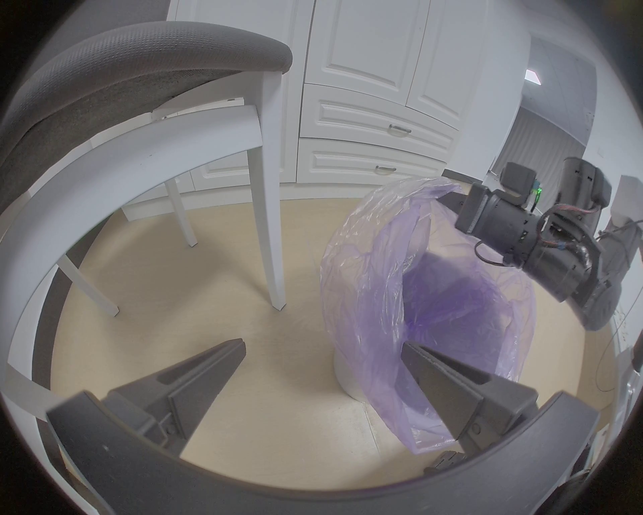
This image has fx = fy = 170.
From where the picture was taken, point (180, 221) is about 40.9 cm away.
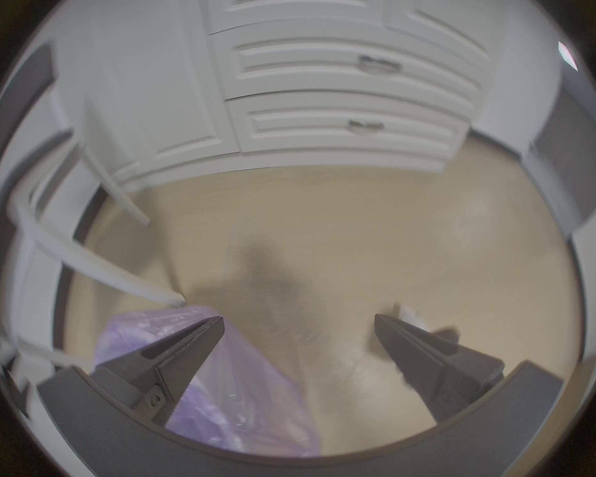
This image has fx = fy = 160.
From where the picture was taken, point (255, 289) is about 36.6 cm away.
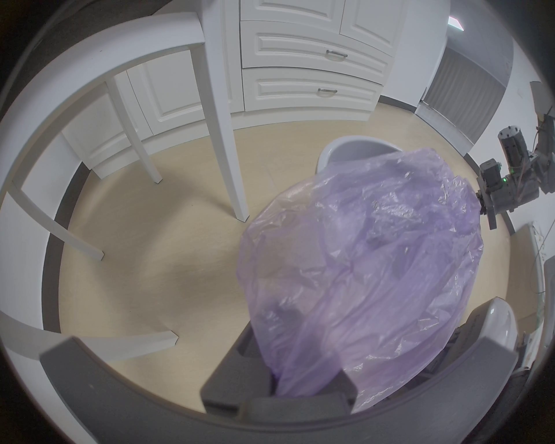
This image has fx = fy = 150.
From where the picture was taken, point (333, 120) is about 72.1 cm away.
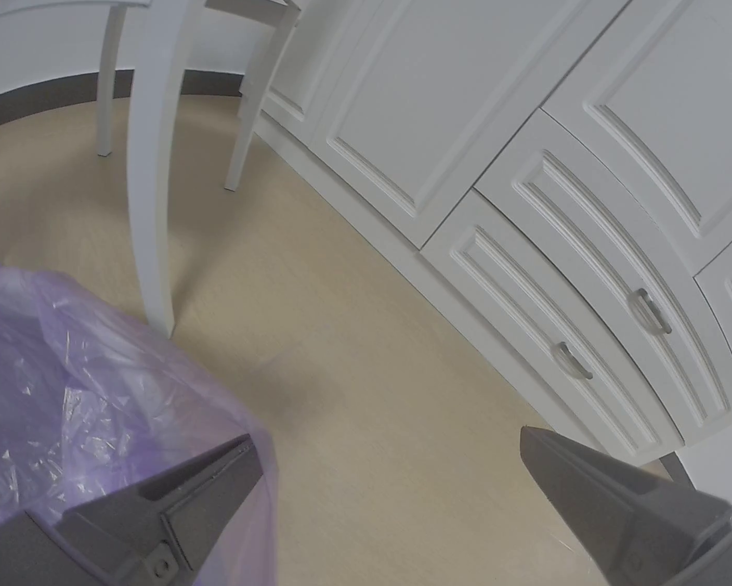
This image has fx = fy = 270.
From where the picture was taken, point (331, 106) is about 56.6 cm away.
